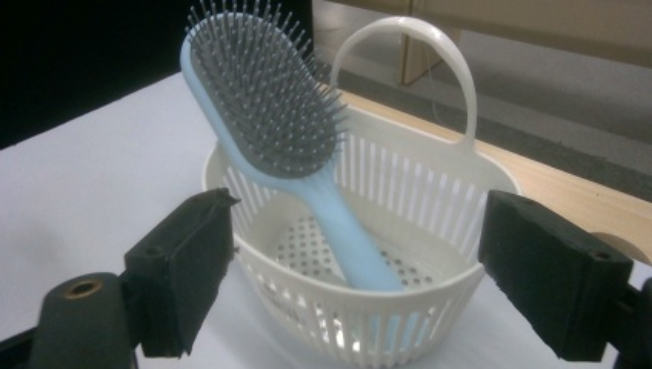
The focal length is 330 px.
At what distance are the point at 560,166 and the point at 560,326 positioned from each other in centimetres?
150.0

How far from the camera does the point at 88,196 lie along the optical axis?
1.036 ft

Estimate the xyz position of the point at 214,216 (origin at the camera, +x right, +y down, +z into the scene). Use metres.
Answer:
(-0.027, 0.007, 0.081)

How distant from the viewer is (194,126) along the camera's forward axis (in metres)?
0.393

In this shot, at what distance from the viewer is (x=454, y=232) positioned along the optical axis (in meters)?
0.209

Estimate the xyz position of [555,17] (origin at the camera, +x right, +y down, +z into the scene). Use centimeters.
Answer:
(85.4, -62.1, 122.2)

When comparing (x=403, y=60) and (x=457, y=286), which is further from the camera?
(x=403, y=60)

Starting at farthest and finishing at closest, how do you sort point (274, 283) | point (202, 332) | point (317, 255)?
1. point (317, 255)
2. point (202, 332)
3. point (274, 283)

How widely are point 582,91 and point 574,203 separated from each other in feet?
5.882

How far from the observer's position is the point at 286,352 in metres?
0.204

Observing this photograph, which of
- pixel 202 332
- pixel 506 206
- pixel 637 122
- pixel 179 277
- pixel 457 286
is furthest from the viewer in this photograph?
pixel 637 122

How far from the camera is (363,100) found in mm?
447

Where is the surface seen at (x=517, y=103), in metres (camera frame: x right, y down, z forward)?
(0.935, -0.397, 1.608)

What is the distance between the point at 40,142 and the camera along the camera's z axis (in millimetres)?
386

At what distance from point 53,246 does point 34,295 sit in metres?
0.045

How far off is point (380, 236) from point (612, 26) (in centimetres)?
141.1

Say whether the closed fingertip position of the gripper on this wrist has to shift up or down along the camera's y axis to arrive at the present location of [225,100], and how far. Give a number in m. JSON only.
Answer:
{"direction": "up", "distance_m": 0.053}

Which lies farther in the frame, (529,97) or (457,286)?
(529,97)

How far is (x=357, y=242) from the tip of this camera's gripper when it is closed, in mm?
81

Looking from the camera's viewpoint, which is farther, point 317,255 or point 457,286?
point 317,255

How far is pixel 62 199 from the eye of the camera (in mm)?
313

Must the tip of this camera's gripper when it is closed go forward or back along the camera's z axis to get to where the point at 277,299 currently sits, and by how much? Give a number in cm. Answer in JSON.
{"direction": "forward", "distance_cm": 4.9}

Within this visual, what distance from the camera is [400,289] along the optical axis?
179 mm

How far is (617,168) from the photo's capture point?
49.54 inches

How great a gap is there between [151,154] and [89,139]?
0.094m

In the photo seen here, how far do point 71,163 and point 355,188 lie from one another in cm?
31.1

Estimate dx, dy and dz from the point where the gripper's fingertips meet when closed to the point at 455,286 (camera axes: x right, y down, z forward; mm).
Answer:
(40, 30, 12)
